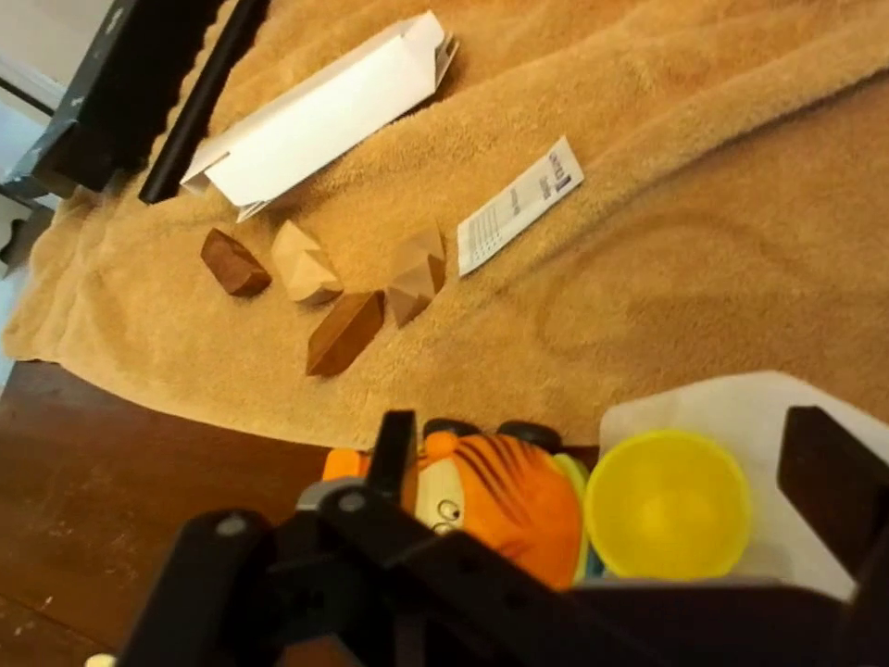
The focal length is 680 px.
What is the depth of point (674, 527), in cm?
24.6
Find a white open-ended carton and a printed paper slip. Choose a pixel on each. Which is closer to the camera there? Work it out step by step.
White open-ended carton: at (374, 84), depth: about 42.3 cm
Printed paper slip: at (494, 225), depth: about 35.7 cm
Compare the depths: 35.7 < 42.3
Closer to the camera: printed paper slip
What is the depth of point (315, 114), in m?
0.430
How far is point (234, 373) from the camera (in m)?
0.470
